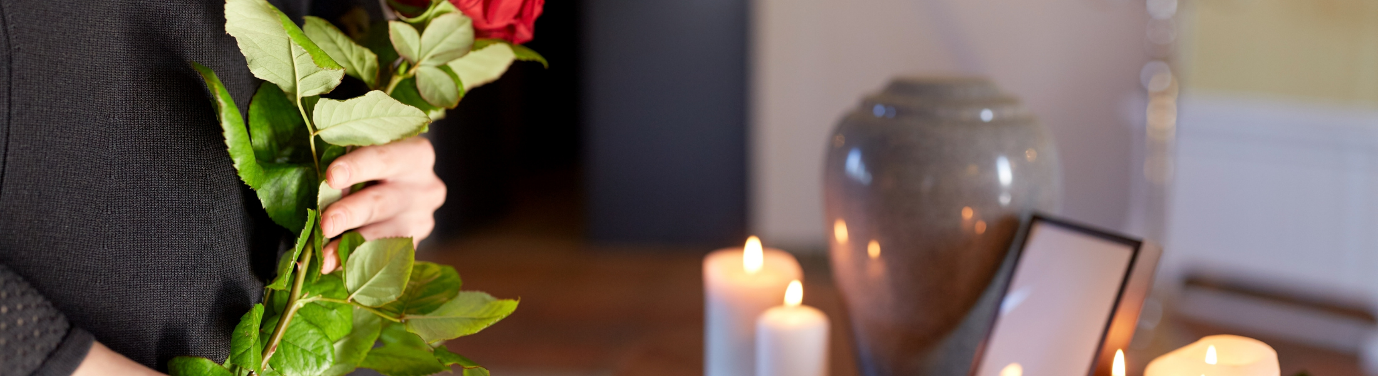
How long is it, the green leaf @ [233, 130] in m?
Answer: 0.080
